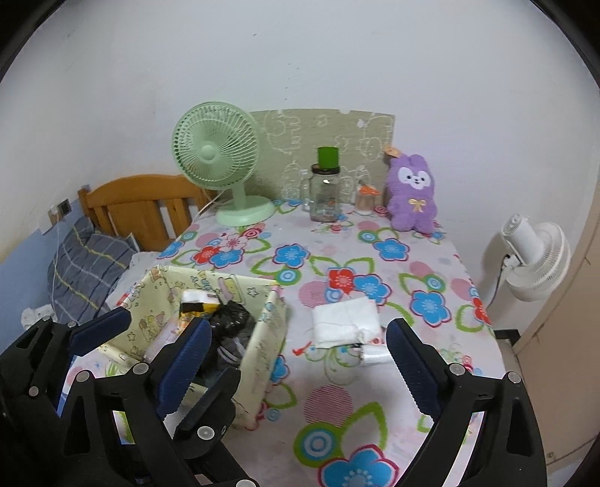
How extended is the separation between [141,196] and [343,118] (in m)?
0.804

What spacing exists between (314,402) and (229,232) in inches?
17.47

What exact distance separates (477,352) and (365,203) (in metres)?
0.456

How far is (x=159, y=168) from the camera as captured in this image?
71.6cm

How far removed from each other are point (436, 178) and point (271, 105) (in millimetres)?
526

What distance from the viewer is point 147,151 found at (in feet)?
2.228

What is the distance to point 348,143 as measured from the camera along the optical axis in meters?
0.580

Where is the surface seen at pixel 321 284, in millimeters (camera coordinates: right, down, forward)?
(40, 48, 398)

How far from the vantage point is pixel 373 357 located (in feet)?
0.854

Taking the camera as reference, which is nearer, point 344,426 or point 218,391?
point 218,391

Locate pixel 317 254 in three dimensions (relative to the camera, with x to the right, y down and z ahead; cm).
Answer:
(4.0, -0.5, 47.0)

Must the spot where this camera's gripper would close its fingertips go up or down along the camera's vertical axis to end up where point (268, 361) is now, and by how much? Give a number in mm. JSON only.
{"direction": "down", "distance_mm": 78}

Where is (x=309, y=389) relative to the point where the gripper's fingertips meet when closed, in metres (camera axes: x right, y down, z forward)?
(0.013, 0.124, 0.119)

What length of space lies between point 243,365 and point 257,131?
0.435 meters

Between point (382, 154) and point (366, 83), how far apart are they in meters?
0.211

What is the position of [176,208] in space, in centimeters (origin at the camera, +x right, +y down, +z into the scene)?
(-46.0, -18.2, 77.7)

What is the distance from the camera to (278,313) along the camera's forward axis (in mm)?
260

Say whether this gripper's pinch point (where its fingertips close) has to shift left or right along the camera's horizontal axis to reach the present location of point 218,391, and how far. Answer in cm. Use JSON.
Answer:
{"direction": "left", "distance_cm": 3.6}

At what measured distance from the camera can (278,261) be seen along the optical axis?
0.454 m

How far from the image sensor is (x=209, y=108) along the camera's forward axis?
1.249ft

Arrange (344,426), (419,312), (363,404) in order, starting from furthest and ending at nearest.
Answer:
1. (419,312)
2. (363,404)
3. (344,426)

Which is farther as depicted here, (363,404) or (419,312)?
(419,312)

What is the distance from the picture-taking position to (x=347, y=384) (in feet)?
0.818

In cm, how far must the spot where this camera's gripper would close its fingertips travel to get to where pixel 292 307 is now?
23.3

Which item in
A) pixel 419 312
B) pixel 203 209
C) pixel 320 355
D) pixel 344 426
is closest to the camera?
pixel 344 426

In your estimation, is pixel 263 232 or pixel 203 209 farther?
pixel 203 209

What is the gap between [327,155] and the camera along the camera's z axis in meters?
0.489
